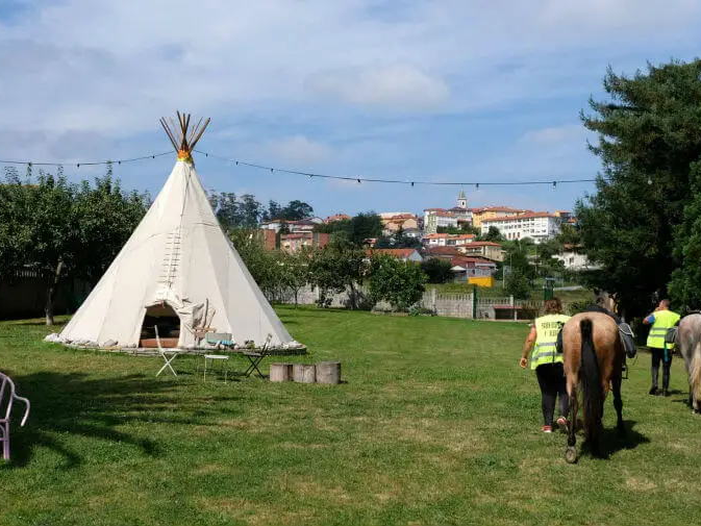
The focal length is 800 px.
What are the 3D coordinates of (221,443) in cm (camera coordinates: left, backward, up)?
(149, -928, -208)

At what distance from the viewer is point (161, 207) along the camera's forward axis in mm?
21879

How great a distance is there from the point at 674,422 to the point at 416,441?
4.30 m

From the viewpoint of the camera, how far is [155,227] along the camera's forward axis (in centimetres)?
2149

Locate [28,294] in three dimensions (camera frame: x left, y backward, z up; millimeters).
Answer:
(12945, -32790, -1260)

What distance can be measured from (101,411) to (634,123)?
22.5 m

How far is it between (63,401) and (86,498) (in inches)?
204

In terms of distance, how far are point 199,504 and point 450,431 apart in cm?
428

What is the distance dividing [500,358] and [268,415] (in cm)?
1195

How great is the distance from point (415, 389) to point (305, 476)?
6.89 m

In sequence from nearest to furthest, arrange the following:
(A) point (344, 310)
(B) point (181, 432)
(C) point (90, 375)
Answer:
(B) point (181, 432) → (C) point (90, 375) → (A) point (344, 310)

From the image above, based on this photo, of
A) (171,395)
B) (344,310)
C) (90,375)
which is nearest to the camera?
(171,395)

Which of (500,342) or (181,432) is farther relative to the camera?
(500,342)

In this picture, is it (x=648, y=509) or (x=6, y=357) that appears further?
(x=6, y=357)

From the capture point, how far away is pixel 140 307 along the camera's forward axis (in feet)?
66.0

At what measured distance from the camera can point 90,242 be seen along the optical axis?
27894mm

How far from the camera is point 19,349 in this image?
1933 cm

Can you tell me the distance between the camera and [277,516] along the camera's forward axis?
21.8ft

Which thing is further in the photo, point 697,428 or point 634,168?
point 634,168

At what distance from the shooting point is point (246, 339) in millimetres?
19748

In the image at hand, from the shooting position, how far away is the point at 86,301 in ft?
70.8

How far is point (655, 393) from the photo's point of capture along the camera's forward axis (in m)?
14.6

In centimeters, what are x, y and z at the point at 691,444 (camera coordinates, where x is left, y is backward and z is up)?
(-429, -984, -229)
